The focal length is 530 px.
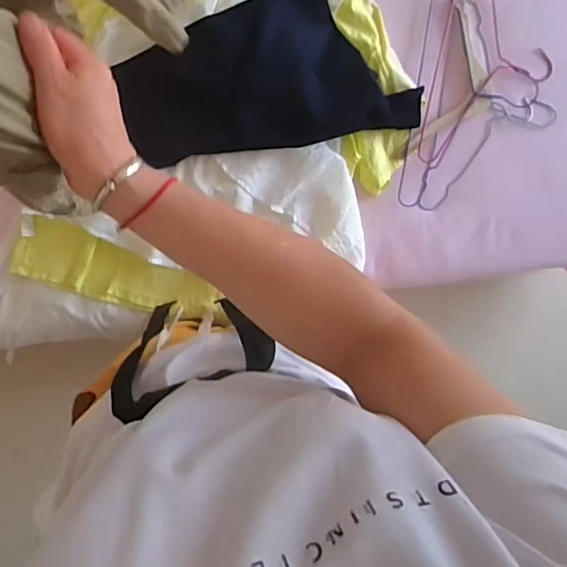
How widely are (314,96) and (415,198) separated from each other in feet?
0.853

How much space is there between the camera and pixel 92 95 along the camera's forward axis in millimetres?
328

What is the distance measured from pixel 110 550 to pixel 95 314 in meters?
0.710

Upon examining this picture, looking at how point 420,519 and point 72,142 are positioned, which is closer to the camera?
point 420,519

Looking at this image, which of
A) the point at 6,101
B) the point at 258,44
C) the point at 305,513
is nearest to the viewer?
the point at 305,513

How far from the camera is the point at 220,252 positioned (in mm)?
360

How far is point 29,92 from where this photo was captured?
1.054 ft

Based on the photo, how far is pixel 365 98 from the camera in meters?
0.837

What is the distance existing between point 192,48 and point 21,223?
1.372 ft

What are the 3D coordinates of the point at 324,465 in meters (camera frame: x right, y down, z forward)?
(0.021, 0.093, 0.289)

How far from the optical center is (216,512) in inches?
11.17

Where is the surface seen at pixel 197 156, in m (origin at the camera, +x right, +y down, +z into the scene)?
(-0.145, -0.215, 0.874)

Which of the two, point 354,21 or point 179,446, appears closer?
point 179,446

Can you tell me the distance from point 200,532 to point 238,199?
657mm

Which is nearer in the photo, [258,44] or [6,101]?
[6,101]

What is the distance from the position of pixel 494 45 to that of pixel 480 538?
2.967 feet

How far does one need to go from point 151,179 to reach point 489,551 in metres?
0.267

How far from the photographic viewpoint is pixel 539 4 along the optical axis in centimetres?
92.3

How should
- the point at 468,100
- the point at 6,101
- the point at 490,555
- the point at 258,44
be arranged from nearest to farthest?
the point at 490,555 < the point at 6,101 < the point at 258,44 < the point at 468,100

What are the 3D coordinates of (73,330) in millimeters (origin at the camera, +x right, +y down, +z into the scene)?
(-374, 80, 947)

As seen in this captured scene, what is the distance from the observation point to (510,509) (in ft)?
0.845

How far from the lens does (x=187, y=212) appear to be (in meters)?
0.346

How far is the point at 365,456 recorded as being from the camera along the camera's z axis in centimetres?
28.5
